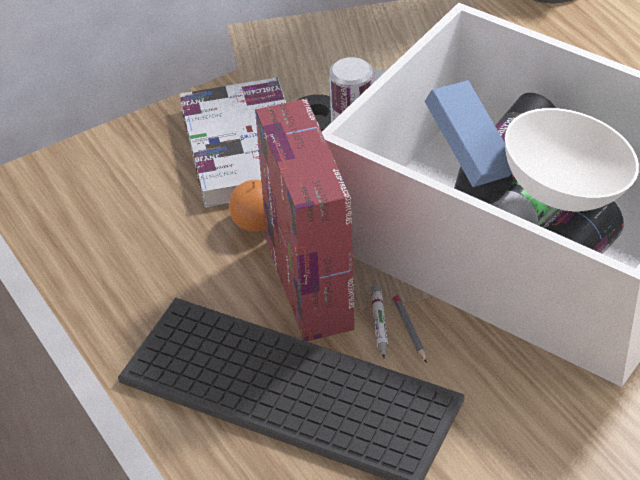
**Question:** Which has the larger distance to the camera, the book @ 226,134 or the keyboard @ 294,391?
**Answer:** The book.

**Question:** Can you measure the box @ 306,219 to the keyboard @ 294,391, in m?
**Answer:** 0.20 m.

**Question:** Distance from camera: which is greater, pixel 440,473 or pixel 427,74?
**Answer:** Pixel 427,74.

